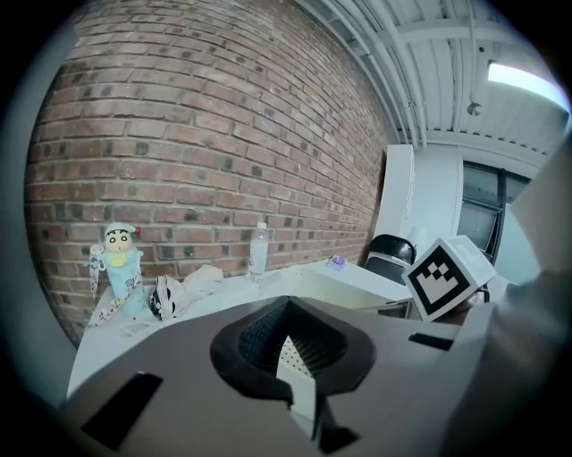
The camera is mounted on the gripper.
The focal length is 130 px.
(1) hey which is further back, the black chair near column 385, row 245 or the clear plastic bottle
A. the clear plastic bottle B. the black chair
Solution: B
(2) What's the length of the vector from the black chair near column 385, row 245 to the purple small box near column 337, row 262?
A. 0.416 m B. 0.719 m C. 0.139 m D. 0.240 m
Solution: B
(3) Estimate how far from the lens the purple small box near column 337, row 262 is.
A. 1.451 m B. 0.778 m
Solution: B
